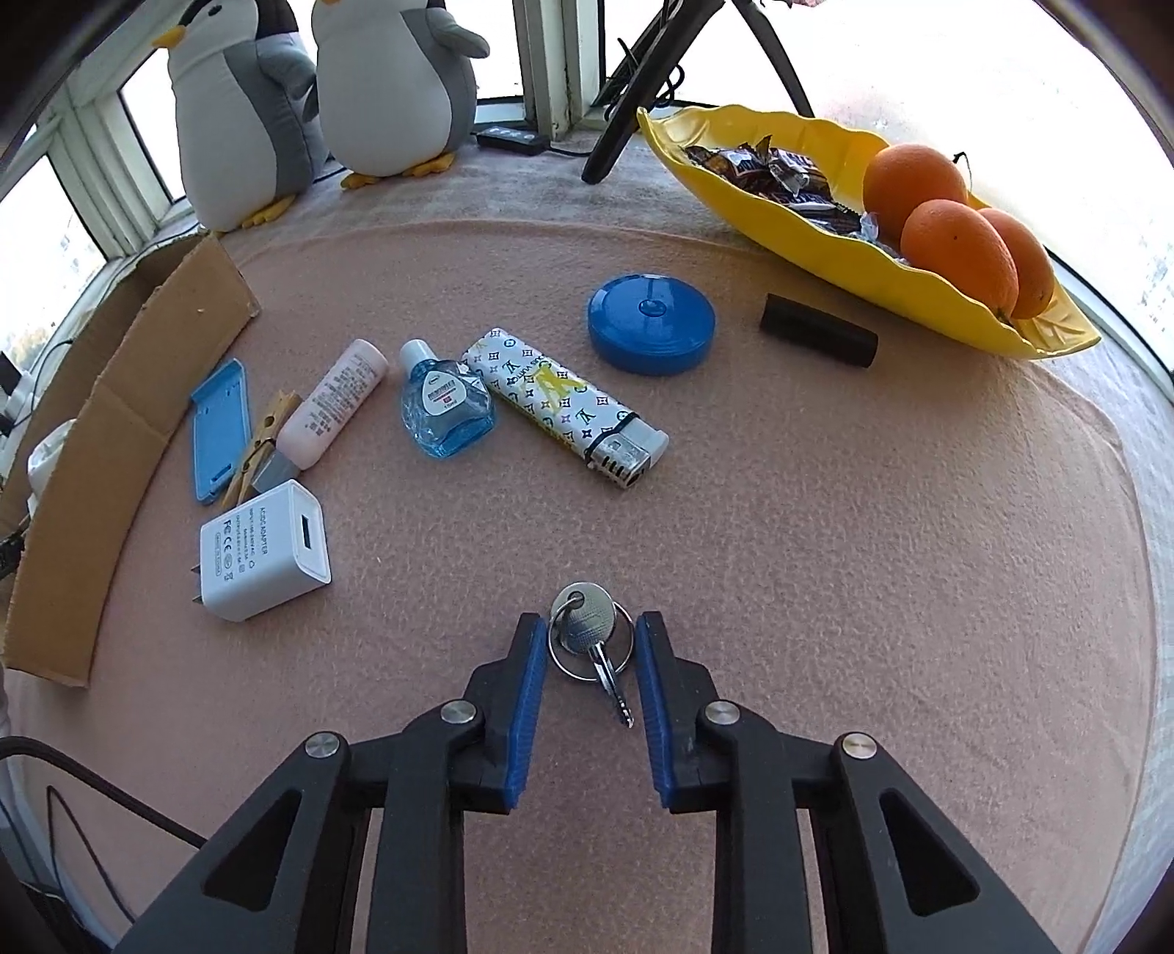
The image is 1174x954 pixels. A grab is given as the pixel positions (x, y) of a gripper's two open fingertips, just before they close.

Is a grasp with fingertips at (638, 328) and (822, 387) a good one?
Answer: No

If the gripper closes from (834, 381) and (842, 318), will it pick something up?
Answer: Yes

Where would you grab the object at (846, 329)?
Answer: [[734, 305], [892, 368]]

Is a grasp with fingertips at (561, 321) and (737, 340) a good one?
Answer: Yes

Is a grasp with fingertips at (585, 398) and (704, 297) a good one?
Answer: No

